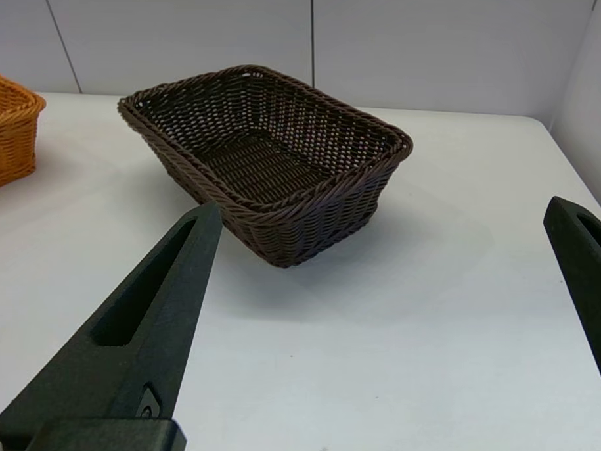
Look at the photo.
Estimate, in the real 3D scene, the distance from point <95, 238> to point <284, 60>. Answer in centimetres. Answer: 42.2 cm
Which is the far one, point <412, 313> or point <284, 60>? Answer: point <284, 60>
Estimate the camera's range to point <592, 317>. Answer in centimetres. Answer: 9.3 cm
